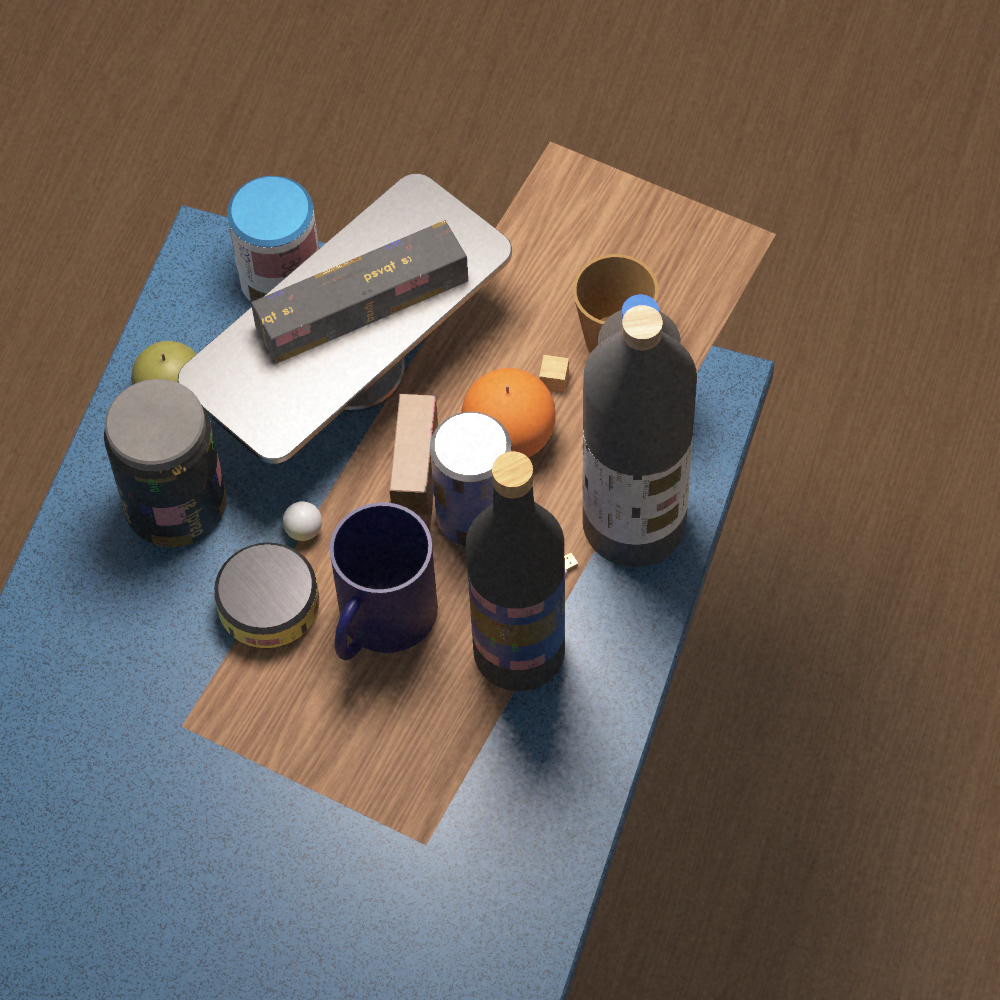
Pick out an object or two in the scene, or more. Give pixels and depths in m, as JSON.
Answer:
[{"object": "box", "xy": [414, 455], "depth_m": 2.315}, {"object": "bottle", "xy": [516, 582], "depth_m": 2.122}]

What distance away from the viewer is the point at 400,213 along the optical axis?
240.7 centimetres

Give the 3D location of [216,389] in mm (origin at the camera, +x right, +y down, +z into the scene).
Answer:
(-236, -92, 2325)

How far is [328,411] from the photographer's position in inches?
91.04

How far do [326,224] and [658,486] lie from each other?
1.39 m

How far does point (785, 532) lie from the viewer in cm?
329.9

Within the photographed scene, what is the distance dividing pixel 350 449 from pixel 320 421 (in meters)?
0.10

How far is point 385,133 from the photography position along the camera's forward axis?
3.60m

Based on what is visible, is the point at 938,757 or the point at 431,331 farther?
the point at 938,757

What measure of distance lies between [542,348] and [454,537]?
210 mm

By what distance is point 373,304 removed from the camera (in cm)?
233.1

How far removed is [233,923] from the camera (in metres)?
2.19

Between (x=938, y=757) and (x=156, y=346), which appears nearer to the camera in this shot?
(x=156, y=346)

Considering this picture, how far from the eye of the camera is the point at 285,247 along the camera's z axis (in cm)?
238.4

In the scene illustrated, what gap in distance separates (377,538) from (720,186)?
1.37 metres

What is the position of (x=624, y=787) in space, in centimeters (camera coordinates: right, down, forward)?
(10.0, 23.1, 224.4)

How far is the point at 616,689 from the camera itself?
2286 millimetres

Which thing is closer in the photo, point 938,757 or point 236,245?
point 236,245
